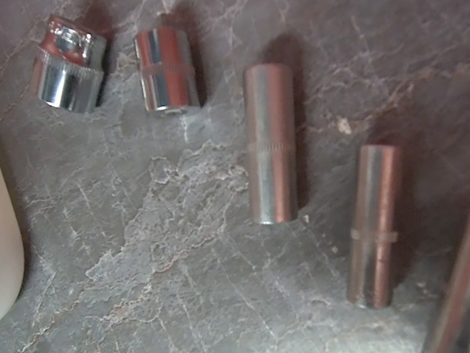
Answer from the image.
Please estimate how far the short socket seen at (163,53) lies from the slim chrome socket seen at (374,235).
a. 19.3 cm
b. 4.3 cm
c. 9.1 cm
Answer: c. 9.1 cm
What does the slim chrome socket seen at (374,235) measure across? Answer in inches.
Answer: 0.5 in
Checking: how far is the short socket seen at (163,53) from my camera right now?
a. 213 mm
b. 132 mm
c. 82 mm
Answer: b. 132 mm
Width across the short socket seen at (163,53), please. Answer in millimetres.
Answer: 19 mm
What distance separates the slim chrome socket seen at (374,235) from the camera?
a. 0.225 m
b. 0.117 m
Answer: b. 0.117 m
